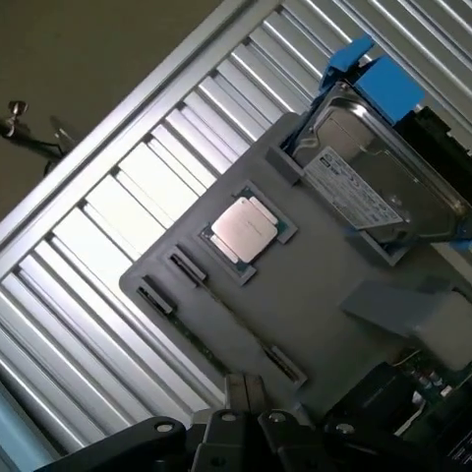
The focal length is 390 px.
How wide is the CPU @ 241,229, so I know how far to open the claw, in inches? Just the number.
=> 2.0
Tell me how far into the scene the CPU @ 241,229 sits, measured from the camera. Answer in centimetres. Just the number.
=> 30.7
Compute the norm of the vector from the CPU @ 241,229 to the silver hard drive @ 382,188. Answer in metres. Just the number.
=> 0.120
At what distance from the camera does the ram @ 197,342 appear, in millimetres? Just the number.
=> 312
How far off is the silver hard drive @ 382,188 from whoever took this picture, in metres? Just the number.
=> 0.213
